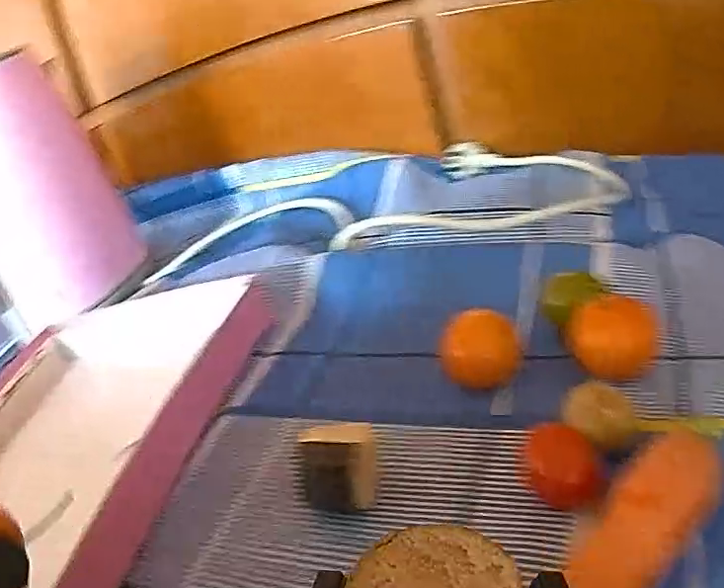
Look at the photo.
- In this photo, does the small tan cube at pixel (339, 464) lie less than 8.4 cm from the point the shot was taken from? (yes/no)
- no
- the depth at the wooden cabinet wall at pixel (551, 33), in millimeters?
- 452 mm from the camera.
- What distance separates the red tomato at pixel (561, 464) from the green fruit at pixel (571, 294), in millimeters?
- I get 107 mm.
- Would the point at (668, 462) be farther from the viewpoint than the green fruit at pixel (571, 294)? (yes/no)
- no
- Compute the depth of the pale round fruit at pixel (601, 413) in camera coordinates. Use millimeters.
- Its depth is about 202 mm.
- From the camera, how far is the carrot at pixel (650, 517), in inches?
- Close to 6.0 in.
